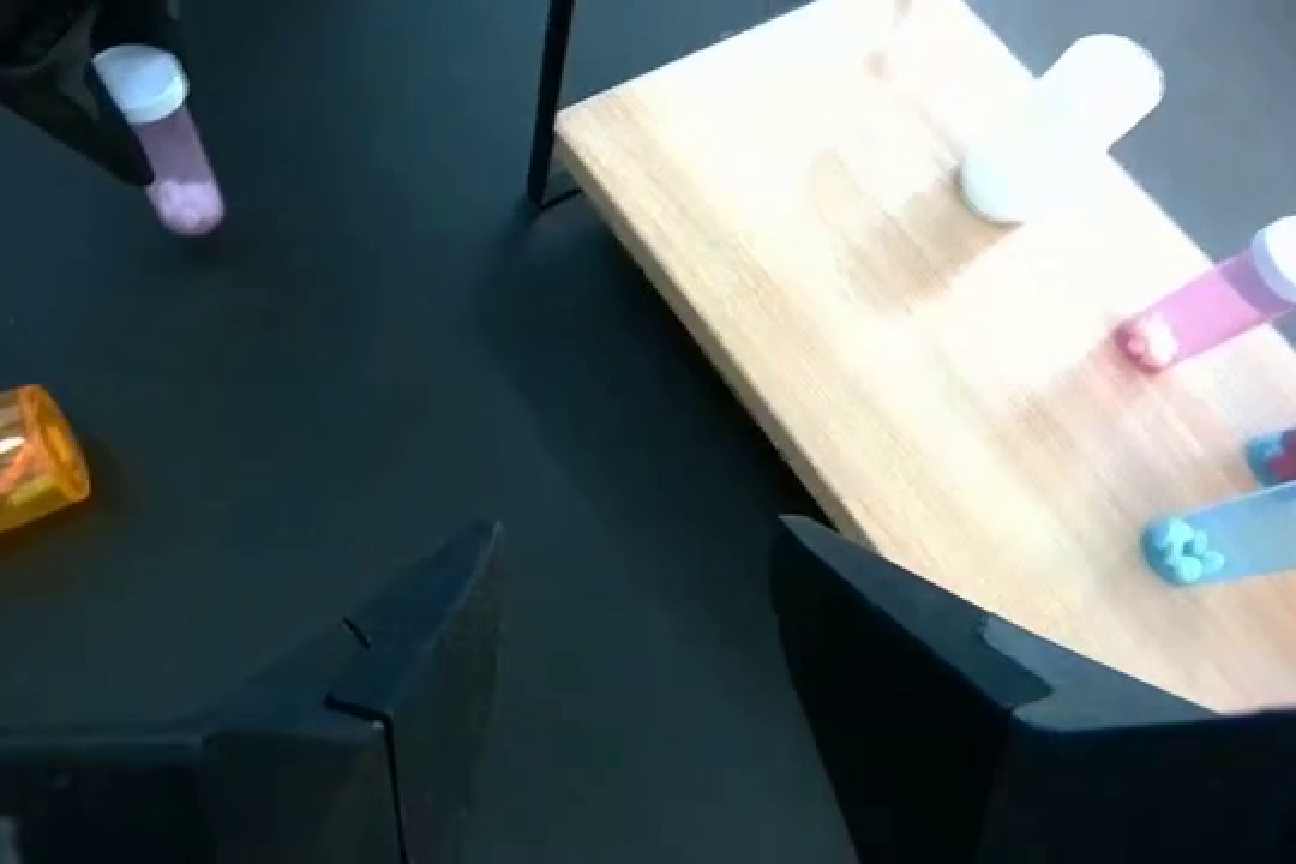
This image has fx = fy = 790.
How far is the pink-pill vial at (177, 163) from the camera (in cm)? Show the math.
Actual size ≈ 6.2 cm
Opposite edges: (130, 47), (206, 231)
Size in the image = √((206 − 130)² + (231 − 47)²) = 199 px
Depth = focal length × actual size / size in the image = 790 × 6.2 / 199 = 24.6 cm
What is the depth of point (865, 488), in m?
0.251
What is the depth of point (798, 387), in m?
0.260
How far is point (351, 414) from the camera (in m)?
0.281
